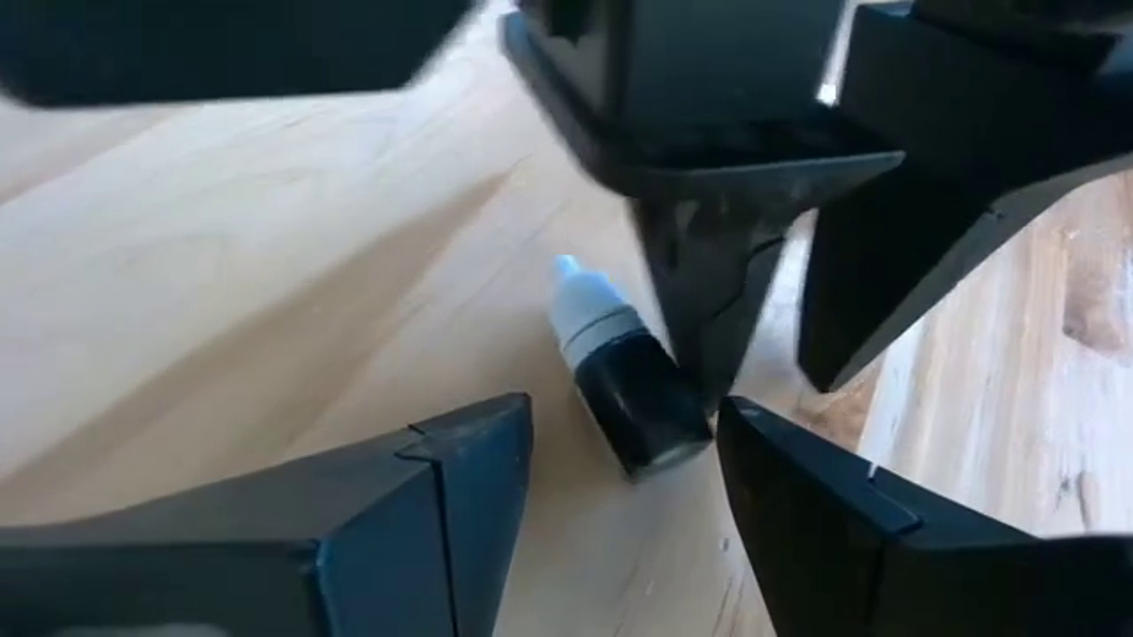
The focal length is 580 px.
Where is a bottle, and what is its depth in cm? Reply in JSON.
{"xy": [634, 388], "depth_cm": 10.1}
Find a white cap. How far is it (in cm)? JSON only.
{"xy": [595, 317], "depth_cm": 11.0}
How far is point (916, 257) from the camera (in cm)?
9.8
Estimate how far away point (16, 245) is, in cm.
11.0
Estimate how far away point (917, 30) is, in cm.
9.4
